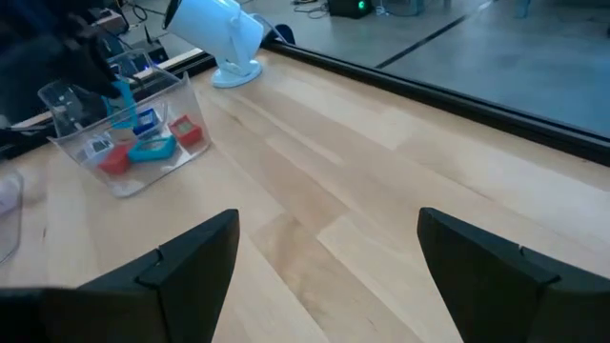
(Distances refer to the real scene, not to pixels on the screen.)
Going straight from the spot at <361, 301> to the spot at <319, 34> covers three thousand three hundred ninety-two millimetres.
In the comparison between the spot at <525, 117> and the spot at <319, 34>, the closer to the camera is the spot at <525, 117>.
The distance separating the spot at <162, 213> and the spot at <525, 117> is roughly four hundred twenty-one millimetres.
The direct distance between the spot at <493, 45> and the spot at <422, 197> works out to two thousand five hundred sixty-two millimetres.
